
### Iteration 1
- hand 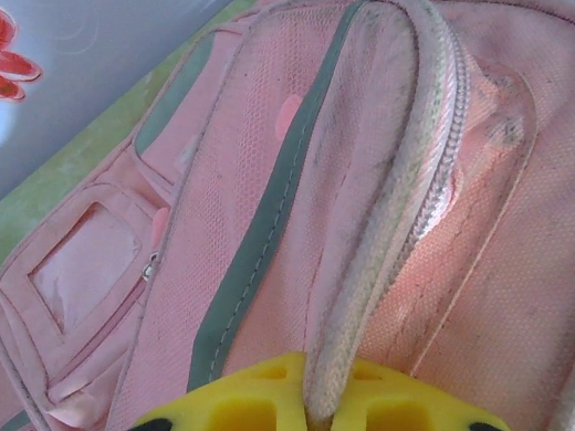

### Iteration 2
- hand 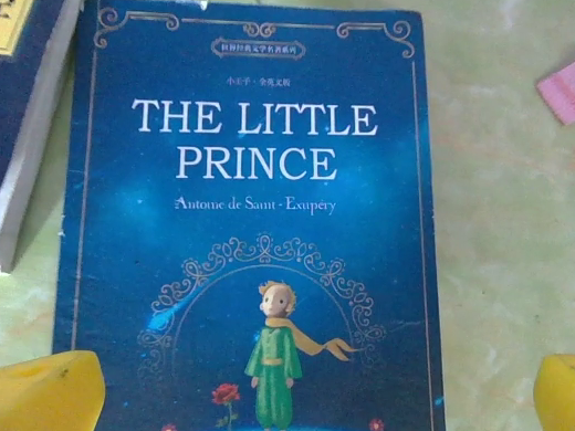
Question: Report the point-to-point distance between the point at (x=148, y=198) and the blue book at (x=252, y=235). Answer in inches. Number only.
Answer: 1.7

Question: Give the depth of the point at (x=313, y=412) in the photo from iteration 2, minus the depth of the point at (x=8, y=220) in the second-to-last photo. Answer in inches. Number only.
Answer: -9.3

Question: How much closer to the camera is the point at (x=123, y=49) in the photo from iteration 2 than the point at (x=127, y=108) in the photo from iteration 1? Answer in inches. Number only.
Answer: 10.0

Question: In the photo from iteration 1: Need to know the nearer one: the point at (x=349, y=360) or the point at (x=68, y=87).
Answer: point at (x=349, y=360)

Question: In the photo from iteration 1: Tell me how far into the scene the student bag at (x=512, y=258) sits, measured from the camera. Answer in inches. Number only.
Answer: 3.4

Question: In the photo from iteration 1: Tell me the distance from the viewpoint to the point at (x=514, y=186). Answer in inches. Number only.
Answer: 3.6

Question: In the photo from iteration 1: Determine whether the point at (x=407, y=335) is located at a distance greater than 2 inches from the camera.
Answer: yes

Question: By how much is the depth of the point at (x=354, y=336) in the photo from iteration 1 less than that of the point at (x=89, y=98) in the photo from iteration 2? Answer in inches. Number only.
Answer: 4.4

